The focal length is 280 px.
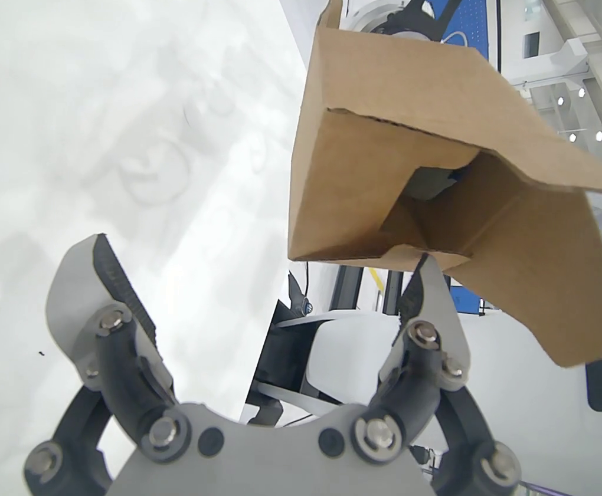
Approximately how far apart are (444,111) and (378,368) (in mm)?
485

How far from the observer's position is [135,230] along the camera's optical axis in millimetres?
255

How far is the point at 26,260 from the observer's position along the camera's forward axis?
178 millimetres

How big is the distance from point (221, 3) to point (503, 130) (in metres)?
0.425

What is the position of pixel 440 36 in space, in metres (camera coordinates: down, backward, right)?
(-0.164, -0.217, 0.109)

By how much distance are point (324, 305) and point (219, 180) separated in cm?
177.3

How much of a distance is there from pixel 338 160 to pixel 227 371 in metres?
0.357

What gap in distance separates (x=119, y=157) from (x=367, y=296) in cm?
273.9

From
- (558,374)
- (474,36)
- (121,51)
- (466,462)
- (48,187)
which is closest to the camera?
(466,462)

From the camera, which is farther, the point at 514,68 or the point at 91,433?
the point at 514,68

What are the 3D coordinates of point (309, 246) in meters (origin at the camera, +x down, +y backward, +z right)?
(-0.001, -0.134, 0.004)

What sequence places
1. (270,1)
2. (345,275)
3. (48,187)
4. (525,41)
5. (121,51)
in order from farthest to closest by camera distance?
1. (525,41)
2. (345,275)
3. (270,1)
4. (121,51)
5. (48,187)

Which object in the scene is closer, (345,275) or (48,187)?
(48,187)

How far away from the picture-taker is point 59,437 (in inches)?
2.48

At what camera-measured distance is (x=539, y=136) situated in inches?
3.52

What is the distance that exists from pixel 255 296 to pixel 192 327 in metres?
0.127

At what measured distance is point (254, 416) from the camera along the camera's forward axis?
2.828 ft

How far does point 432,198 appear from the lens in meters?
0.158

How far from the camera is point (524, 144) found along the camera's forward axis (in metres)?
0.085

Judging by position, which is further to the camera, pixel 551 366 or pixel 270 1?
pixel 270 1

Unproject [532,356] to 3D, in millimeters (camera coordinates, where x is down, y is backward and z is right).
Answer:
(135, -361, 287)

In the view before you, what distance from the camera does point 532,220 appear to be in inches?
4.08

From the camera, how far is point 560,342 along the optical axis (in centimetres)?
10.4
